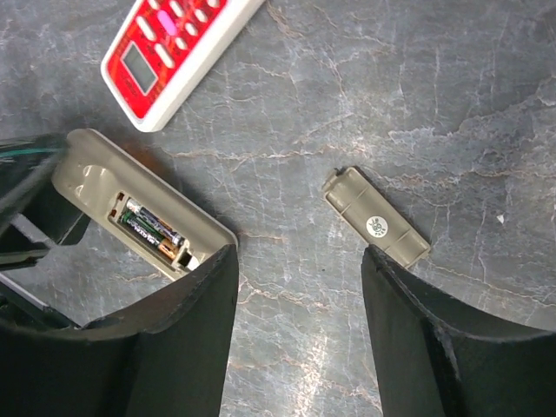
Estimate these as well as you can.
<question>Depth of the point at (354, 137) from the viewer in mm?</question>
<answer>181</answer>
<question>Depth of the point at (16, 166) from the viewer in mm?</question>
<answer>216</answer>
<question>Depth of the point at (410, 174) from the viewer in mm?</question>
<answer>171</answer>
<question>Depth of the point at (506, 118) from the viewer in mm?</question>
<answer>146</answer>
<question>Depth of the point at (148, 136) from the viewer in mm?</question>
<answer>256</answer>
<question>Depth of the point at (396, 199) from the viewer in mm?</question>
<answer>178</answer>
<question>i need the depth for the point at (66, 102)
Measure in mm.</question>
<answer>293</answer>
